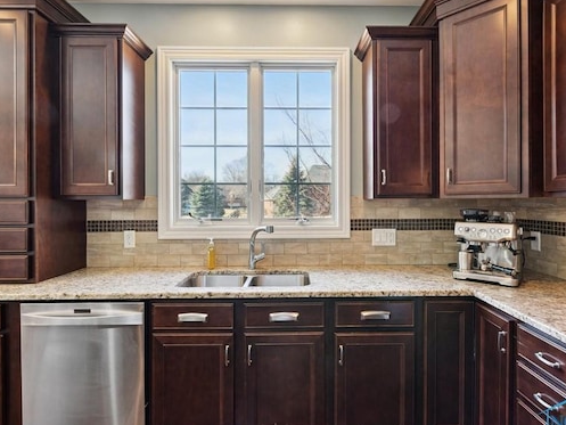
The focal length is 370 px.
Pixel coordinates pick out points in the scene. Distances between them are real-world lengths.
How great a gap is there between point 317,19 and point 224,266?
1.85m

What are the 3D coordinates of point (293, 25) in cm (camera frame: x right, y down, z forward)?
(8, -132, 261)

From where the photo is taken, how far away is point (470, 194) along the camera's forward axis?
2.02 meters

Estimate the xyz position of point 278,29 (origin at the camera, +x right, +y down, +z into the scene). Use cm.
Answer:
(-3, -129, 261)

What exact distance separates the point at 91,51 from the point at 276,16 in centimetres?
122

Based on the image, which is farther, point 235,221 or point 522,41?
point 235,221

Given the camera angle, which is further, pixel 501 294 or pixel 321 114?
pixel 321 114

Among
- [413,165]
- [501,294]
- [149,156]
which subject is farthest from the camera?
[149,156]

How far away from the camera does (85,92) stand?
2.27 m

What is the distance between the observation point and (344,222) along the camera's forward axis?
261 cm

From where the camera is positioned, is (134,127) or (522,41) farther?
(134,127)

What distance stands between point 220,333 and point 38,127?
1.53 meters

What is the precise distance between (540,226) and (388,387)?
140cm

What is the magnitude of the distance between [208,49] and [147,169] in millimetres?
936

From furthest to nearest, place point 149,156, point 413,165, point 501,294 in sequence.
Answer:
point 149,156 > point 413,165 > point 501,294

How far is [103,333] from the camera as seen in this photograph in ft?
6.23

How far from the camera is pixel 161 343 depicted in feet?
6.33

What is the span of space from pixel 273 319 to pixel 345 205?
1.03m

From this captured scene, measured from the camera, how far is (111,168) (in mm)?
2292

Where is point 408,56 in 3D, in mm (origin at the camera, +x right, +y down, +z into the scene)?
(763, -947, 2211)

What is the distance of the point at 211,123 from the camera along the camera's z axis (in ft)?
8.90

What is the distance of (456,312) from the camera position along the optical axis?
6.19 feet

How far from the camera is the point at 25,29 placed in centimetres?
210
